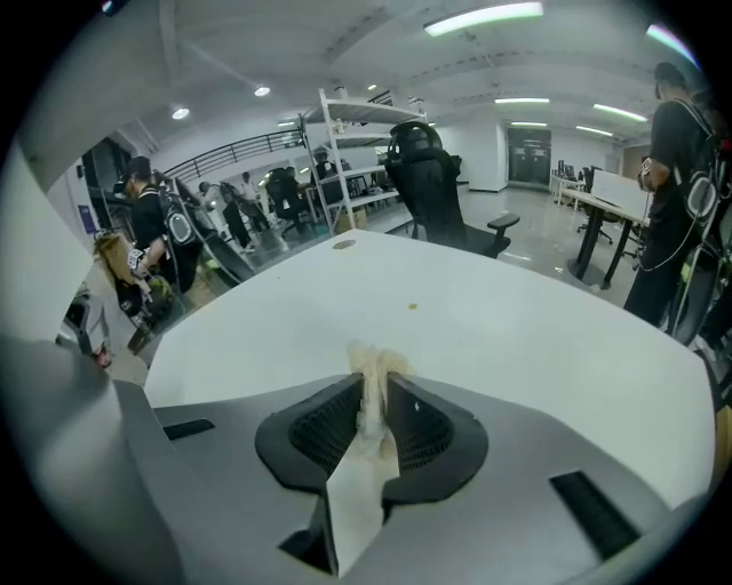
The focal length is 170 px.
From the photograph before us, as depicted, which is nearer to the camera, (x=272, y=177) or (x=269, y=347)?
(x=269, y=347)

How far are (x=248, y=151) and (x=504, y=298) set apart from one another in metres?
6.842

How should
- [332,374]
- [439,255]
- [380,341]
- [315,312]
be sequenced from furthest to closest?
[439,255] → [315,312] → [380,341] → [332,374]

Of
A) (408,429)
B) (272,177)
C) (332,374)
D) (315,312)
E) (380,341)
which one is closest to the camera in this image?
(408,429)

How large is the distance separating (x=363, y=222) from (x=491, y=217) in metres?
2.427

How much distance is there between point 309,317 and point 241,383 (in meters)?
0.114

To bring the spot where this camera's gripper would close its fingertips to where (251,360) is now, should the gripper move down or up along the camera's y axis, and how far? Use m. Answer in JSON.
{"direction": "down", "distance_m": 0.028}

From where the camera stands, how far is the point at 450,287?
0.690 feet

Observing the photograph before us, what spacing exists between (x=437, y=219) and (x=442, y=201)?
118 millimetres

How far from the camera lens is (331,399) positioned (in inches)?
2.89

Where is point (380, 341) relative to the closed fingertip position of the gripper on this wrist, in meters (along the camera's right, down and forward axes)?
(0.014, -0.005, 0.062)

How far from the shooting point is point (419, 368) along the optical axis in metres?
0.137

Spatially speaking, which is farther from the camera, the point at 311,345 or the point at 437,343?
the point at 311,345

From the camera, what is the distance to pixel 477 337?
0.479 feet

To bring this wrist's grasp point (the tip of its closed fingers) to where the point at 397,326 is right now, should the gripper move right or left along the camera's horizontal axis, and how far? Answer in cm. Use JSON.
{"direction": "right", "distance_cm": 3.2}

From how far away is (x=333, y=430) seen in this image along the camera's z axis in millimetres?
72

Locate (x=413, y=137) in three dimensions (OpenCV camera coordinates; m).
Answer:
(0.168, -0.649, 0.573)

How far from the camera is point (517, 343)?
12.9 centimetres

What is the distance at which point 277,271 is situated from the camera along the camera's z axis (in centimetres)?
37.5

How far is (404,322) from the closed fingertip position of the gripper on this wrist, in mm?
87

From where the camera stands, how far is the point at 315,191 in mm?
2998

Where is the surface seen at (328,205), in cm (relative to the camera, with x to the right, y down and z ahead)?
(-62.7, -124.4, 226.6)

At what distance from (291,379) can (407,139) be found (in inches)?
34.85

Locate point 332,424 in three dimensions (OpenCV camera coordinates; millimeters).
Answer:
(-20, 64, 71)

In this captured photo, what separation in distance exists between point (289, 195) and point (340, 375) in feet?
11.535

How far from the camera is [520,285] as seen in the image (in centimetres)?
18.3

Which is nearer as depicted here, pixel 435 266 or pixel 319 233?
pixel 435 266
